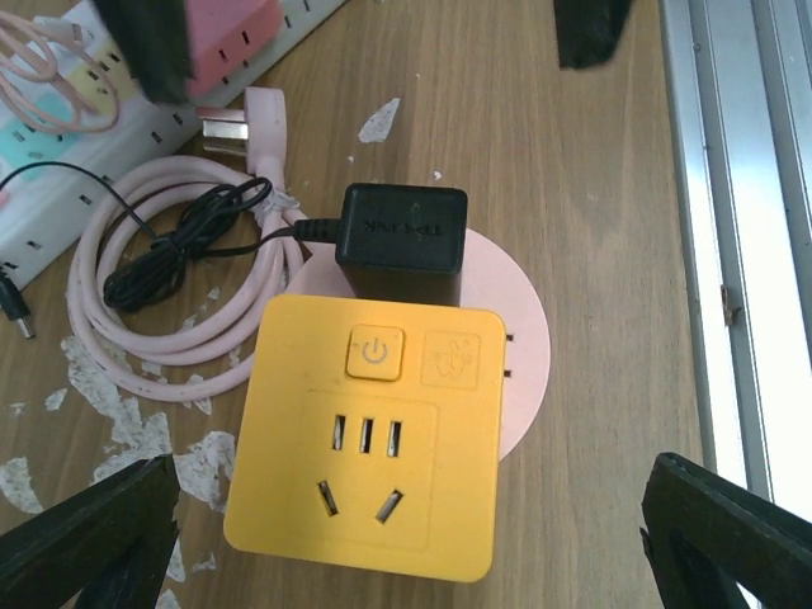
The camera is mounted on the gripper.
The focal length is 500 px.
Input: width of the yellow plug near (368, 453)? I need it in cm.
Output: 5.7 cm
Input: Depth to the black adapter near (401, 235), please. I need it in cm.
Output: 13.6 cm
Input: How far does the camera sit from the black plug near (20, 314)? I need it in cm.
Output: 22.0 cm
